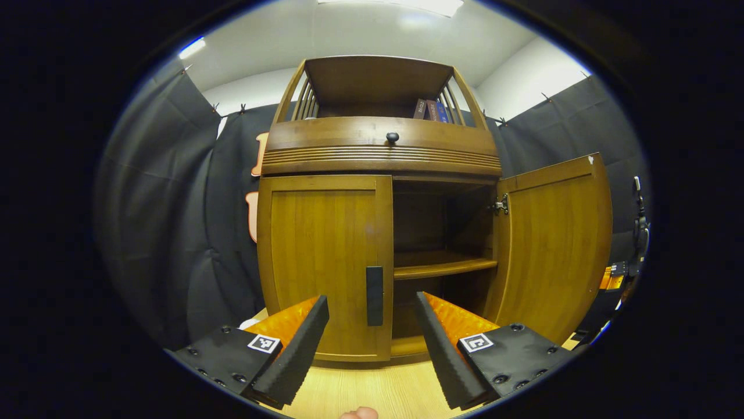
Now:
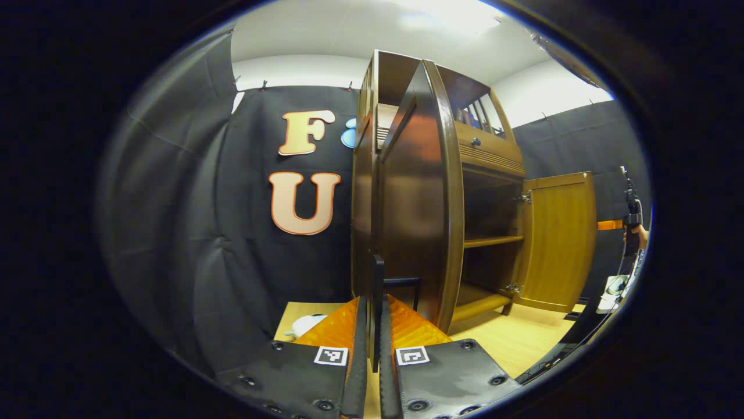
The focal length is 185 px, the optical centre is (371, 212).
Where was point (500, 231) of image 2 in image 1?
[475, 251]
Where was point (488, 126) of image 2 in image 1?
[459, 118]
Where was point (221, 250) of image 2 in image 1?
[211, 260]
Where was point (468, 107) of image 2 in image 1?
[439, 96]
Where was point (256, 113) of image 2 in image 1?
[237, 137]
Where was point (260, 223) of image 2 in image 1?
[243, 237]
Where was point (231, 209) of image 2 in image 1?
[218, 225]
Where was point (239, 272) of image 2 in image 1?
[226, 280]
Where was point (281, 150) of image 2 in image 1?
[253, 171]
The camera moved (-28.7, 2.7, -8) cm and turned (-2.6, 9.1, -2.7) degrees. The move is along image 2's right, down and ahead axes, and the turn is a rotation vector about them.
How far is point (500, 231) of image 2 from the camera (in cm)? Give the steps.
Match in image 1: (475, 251)
Lens distortion: too large to triangulate
Depth by eye ~ 58.9 cm
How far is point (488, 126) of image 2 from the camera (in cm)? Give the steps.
Match in image 1: (459, 118)
Lens distortion: too large to triangulate
Depth by eye ~ 65.4 cm
